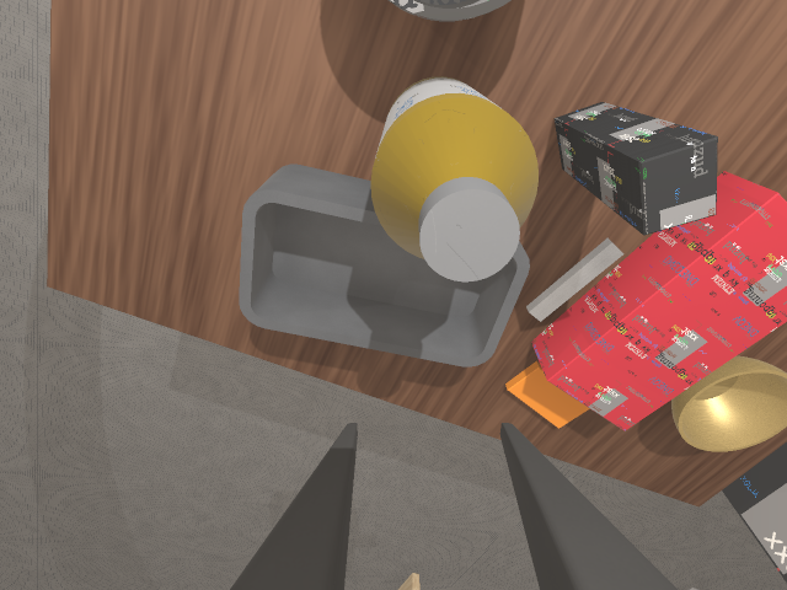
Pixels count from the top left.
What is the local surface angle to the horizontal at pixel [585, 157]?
90°
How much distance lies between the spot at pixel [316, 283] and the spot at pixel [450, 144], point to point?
8 inches
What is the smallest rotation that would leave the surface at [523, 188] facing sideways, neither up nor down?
32°
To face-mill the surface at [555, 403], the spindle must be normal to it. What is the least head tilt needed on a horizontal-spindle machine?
90°
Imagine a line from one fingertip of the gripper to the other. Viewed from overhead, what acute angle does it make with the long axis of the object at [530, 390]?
41°
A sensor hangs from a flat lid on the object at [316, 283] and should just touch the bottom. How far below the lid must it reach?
2 inches
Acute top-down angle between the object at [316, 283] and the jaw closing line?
12°
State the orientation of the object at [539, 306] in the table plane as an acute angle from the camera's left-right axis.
50°
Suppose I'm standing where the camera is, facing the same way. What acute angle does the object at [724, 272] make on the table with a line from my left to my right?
54°
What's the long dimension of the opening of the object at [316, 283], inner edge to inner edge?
6 inches
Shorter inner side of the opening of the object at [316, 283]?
3 inches
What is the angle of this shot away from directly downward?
30°
